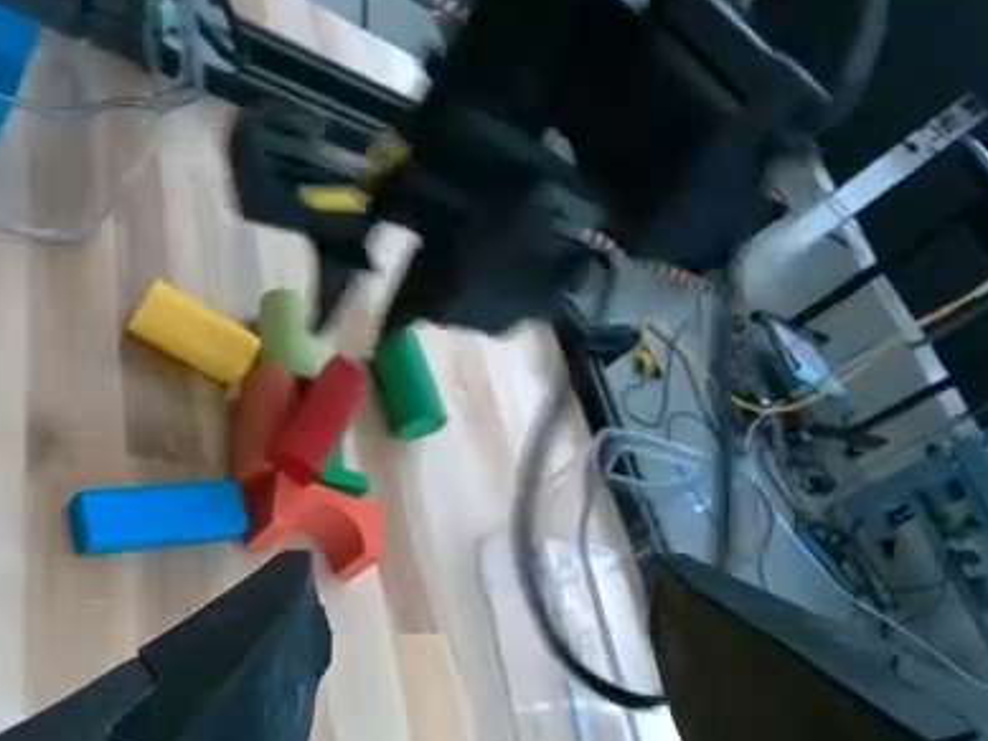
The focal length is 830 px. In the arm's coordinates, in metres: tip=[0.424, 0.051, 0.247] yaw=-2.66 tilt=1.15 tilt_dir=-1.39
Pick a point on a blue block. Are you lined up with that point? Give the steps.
Blue block: at (128, 518)
Going straight down, the gripper lands: below the image
Offset right in the image ≈ -0.004 m
Offset up in the image ≈ 0.144 m
Image right, in the arm's axes = (cos(yaw), sin(yaw)) = (cos(-2.66), sin(-2.66)) = (-0.886, -0.463)
Image up, in the arm's axes = (-sin(yaw), cos(yaw)) = (0.463, -0.886)
Move = offset right · image right + offset up · image up = -0.004 · (-0.886, -0.463) + 0.144 · (0.463, -0.886) = (0.070, -0.126) m
New position = tip + move = (0.424, 0.051) + (0.070, -0.126) = (0.494, -0.075) m
Distance to move = √(0.070² + (-0.126)²) = 0.144 m
Lined up (within 0.02 m)? 0.144 ≥ 0.02, so no
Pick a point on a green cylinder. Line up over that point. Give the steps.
Green cylinder: at (415, 412)
Going straight down, the gripper lands: below the image
Offset right in the image ≈ 0.133 m
Offset up in the image ≈ 0.269 m
Image right, in the arm's axes = (cos(yaw), sin(yaw)) = (cos(-2.66), sin(-2.66)) = (-0.886, -0.463)
Image up, in the arm's axes = (-sin(yaw), cos(yaw)) = (0.463, -0.886)
Move = offset right · image right + offset up · image up = 0.133 · (-0.886, -0.463) + 0.269 · (0.463, -0.886) = (0.007, -0.300) m
New position = tip + move = (0.424, 0.051) + (0.007, -0.300) = (0.431, -0.249) m
Distance to move = √(0.007² + (-0.300)²) = 0.300 m
Lined up to begin with (within 0.02 m)? 0.300 ≥ 0.02, so no
